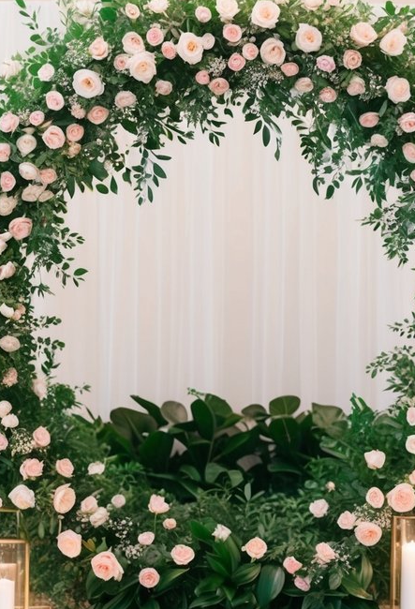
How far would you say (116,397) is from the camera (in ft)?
25.9

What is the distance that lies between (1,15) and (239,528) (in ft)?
11.4

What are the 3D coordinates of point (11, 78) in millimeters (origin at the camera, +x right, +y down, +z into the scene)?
(-835, -962, 5681)

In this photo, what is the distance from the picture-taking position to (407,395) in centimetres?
589

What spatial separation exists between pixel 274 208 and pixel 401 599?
270 cm

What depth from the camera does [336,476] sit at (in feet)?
20.0

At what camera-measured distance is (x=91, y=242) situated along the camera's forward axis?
7.84m

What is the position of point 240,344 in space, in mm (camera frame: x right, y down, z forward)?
(193, 232, 7915)

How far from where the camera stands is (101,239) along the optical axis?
25.7ft

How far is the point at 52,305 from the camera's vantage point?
7848mm

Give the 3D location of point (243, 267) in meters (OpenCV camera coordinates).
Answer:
(0.21, -0.22, 7.84)

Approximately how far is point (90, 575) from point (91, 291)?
2.39 meters

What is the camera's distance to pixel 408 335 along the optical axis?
604cm

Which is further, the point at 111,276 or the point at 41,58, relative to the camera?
the point at 111,276

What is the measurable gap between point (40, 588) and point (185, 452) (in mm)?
1861

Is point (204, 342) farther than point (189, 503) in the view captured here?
Yes

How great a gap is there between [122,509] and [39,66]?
6.34 ft

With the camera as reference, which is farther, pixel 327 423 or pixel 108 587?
pixel 327 423

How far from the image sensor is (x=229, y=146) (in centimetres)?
779

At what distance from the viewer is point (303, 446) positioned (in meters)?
7.53

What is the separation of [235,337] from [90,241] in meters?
1.02
